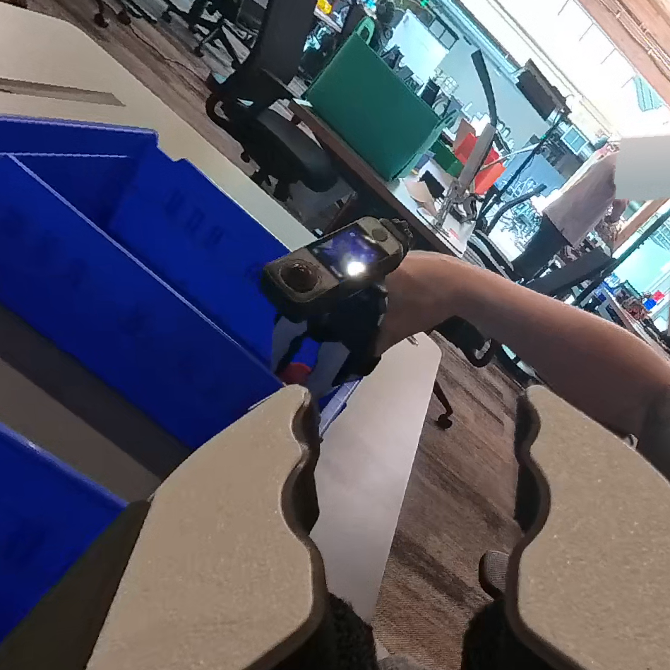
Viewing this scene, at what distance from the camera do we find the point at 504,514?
234.0cm

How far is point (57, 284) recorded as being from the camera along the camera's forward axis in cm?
42.4

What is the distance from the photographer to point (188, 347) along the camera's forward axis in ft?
1.329

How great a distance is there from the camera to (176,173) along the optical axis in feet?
1.955

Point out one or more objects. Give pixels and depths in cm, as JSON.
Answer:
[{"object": "blue bin", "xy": [123, 256], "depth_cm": 39.8}]

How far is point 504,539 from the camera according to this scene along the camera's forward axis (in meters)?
2.161
